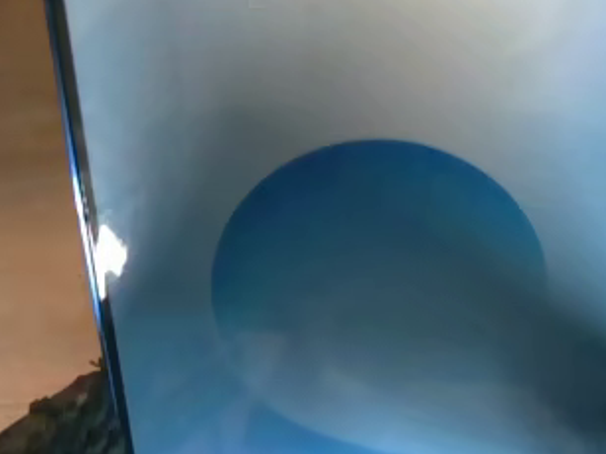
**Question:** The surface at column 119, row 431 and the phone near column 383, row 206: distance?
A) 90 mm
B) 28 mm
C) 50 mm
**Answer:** C

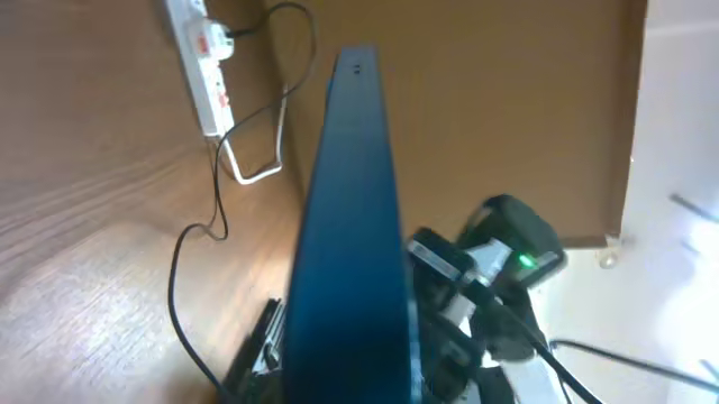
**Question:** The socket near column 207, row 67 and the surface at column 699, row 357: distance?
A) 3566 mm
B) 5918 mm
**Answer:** A

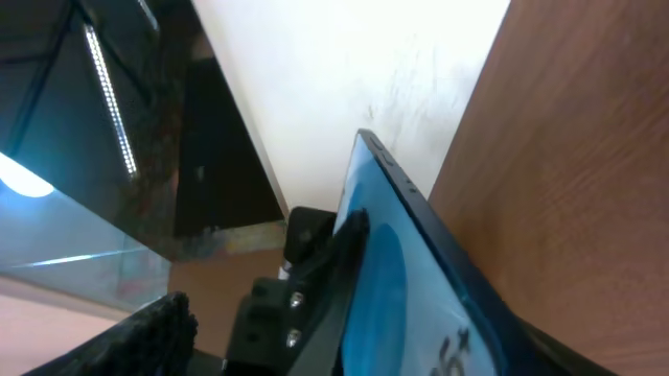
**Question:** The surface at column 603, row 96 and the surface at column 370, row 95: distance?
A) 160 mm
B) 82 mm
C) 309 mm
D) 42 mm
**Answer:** C

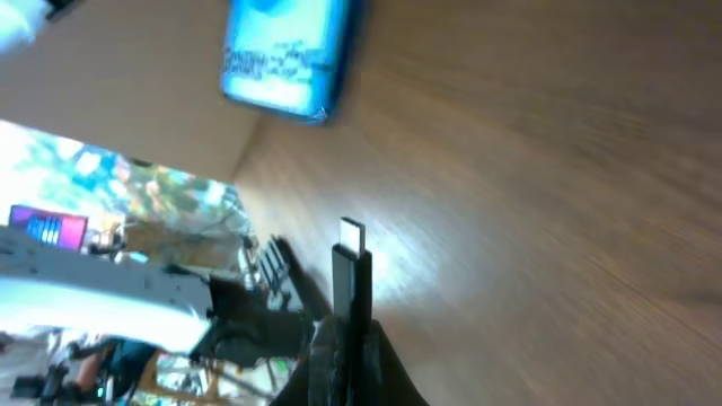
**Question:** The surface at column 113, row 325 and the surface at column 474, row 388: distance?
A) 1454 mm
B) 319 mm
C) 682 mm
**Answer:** B

